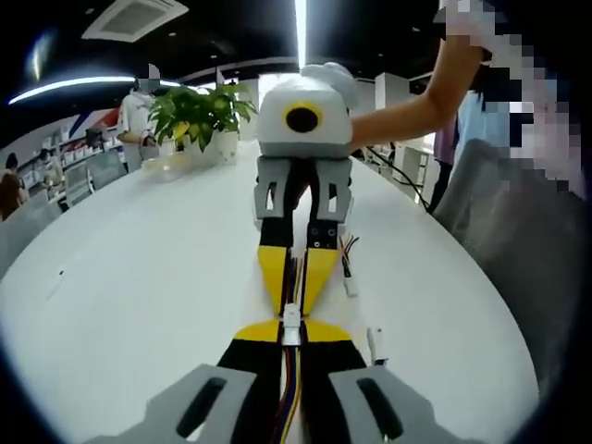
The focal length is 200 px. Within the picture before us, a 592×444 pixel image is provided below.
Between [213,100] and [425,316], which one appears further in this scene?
[213,100]

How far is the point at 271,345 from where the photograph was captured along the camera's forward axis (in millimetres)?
81

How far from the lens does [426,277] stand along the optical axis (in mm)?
156

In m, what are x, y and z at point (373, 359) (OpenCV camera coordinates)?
(0.050, 0.082, 0.096)

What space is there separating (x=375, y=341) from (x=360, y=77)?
5.958 meters

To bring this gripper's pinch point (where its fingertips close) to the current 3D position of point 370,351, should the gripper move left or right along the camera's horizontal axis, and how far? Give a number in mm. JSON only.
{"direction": "right", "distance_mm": 52}

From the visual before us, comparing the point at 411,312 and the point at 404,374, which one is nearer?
the point at 404,374

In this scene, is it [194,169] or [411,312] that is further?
[194,169]

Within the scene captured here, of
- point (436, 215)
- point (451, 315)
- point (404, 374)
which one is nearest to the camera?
point (404, 374)

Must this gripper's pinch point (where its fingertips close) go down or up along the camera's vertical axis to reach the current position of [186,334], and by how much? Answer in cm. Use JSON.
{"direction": "down", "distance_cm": 2.4}

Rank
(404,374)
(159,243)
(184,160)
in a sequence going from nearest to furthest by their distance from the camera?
(404,374) < (159,243) < (184,160)

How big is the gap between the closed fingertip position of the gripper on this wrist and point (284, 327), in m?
0.019

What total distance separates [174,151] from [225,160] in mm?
192

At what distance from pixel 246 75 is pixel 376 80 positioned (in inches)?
138.88

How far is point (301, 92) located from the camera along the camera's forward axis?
0.108 meters

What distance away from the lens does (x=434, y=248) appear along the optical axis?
0.197 m

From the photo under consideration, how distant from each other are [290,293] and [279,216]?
5.7cm

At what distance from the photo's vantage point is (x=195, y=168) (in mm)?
557

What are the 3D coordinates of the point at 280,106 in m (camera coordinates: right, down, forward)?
(-0.009, -0.084, 0.115)

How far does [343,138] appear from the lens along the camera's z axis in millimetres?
132

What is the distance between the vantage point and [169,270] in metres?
0.166

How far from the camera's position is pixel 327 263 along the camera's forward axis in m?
0.129

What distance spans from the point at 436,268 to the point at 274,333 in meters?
0.177

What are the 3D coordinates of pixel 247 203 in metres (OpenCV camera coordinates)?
(-0.075, -0.041, 0.308)

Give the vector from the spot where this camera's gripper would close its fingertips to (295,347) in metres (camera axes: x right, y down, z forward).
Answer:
(0.003, 0.019, -0.024)

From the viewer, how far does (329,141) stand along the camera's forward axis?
0.442ft

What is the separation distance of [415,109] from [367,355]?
1.118 feet
